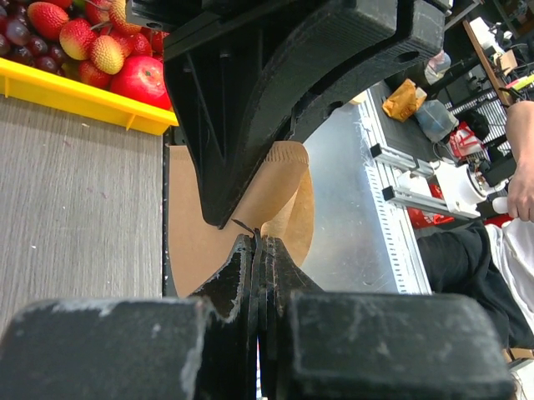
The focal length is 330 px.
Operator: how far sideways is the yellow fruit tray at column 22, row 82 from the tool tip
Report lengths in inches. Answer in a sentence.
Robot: The lateral offset of the yellow fruit tray at column 22, row 82 from the gripper fingertips is 9.6 inches left.
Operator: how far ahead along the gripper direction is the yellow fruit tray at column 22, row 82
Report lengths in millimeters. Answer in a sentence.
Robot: Along the tool axis, the yellow fruit tray at column 22, row 82 sits beyond the tool tip by 225 millimeters.
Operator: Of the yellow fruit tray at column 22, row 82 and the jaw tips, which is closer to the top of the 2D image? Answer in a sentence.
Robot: The yellow fruit tray at column 22, row 82 is closer to the top edge than the jaw tips.
